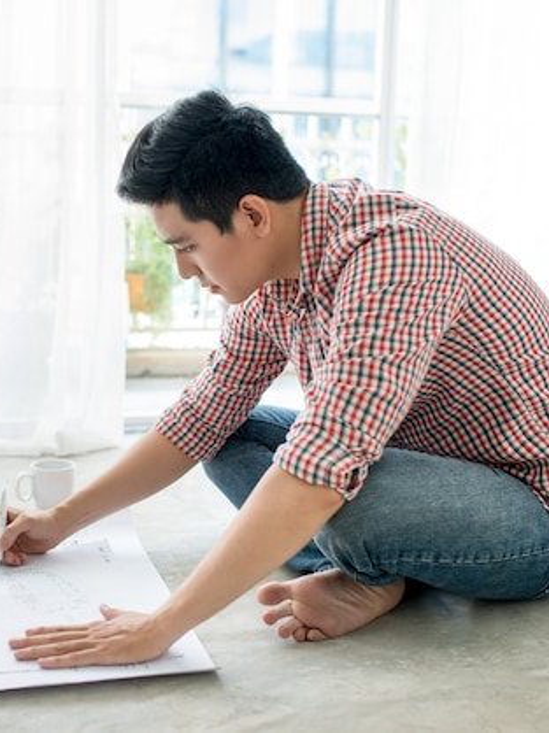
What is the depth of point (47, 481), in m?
1.744
